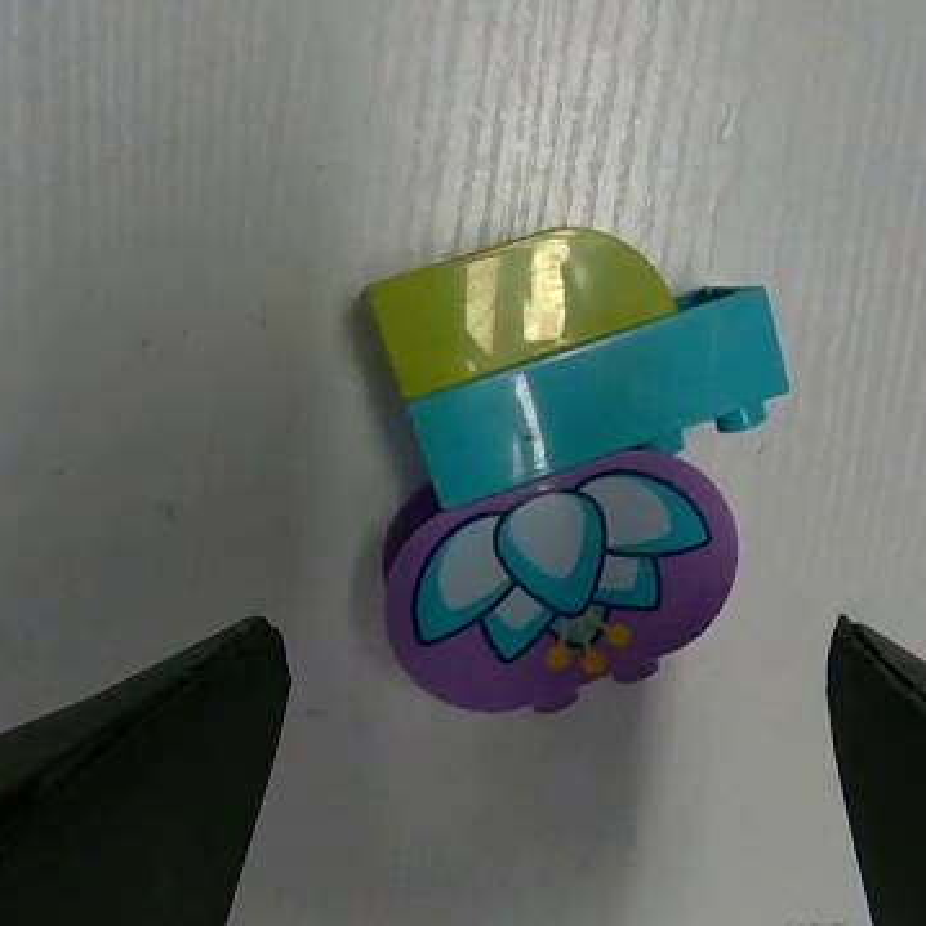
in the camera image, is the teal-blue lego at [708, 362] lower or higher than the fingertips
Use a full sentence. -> In the camera image, the teal-blue lego at [708, 362] appears higher than the fingertips.
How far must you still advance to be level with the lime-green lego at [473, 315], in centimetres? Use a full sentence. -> Depth-wise, along the approach, the lime-green lego at [473, 315] lies in front of the fingers by 4.7 centimetres.
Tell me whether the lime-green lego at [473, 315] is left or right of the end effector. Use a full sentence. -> Relative to the gripper, the lime-green lego at [473, 315] is on the left.
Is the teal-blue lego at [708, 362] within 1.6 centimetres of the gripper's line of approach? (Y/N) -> N
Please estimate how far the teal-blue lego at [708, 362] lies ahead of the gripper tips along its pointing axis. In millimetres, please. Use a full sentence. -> The along-axis distance from the fingertips to the teal-blue lego at [708, 362] works out to 49 millimetres.
